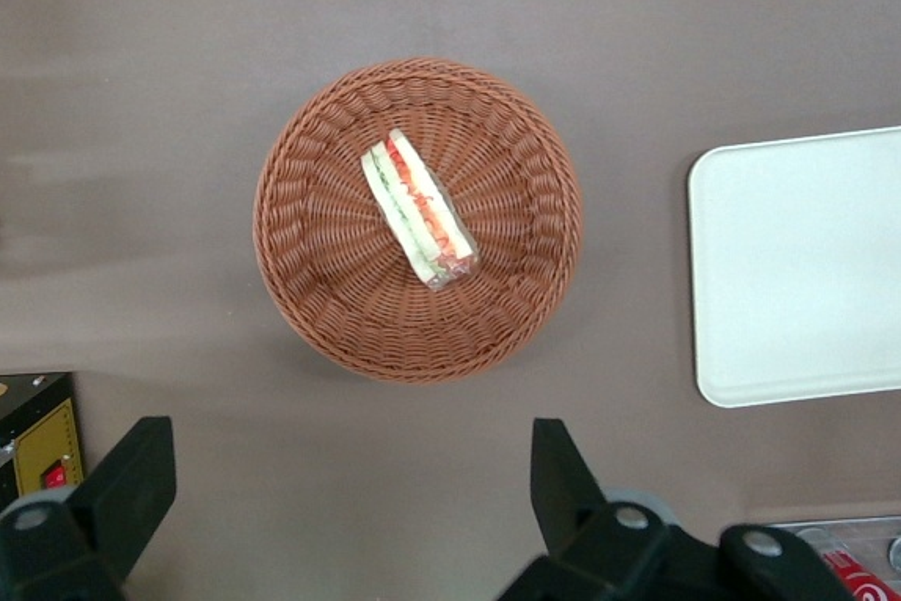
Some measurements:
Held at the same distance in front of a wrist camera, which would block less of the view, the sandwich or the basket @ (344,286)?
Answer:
the sandwich
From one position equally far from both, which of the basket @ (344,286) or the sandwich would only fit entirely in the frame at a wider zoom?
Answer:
the basket
